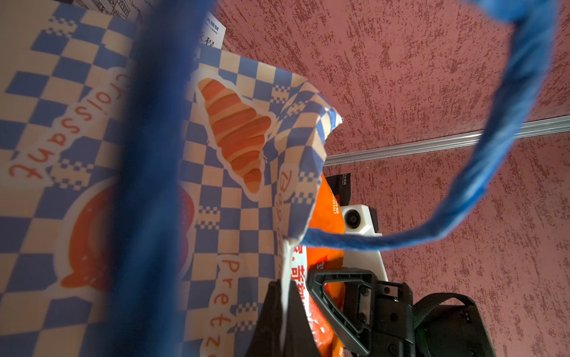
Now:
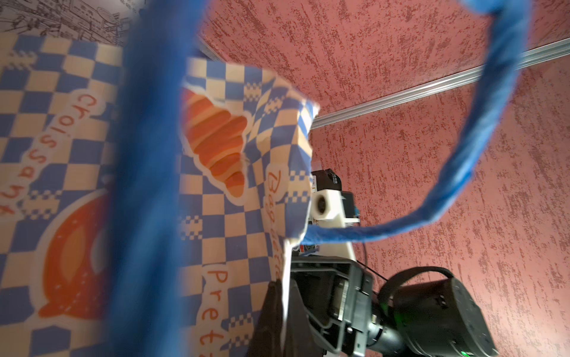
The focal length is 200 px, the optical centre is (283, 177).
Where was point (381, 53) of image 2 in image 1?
[421, 100]
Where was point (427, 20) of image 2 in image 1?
[474, 73]
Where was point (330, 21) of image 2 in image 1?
[371, 67]
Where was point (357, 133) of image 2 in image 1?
[389, 174]
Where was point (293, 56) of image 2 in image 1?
[330, 95]
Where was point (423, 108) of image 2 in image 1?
[464, 158]
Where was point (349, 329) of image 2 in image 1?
moved
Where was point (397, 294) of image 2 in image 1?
moved
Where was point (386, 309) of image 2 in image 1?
moved
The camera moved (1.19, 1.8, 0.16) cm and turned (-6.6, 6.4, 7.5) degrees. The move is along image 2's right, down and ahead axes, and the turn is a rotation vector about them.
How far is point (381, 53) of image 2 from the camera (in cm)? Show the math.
Same point in image 1: (421, 100)
Lens distortion: small, but non-square pixels can throw off triangulation
Depth by eye ≈ 59.7 cm
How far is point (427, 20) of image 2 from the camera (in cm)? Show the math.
Same point in image 1: (474, 73)
Lens distortion: small, but non-square pixels can throw off triangulation
Depth by eye ≈ 50.8 cm
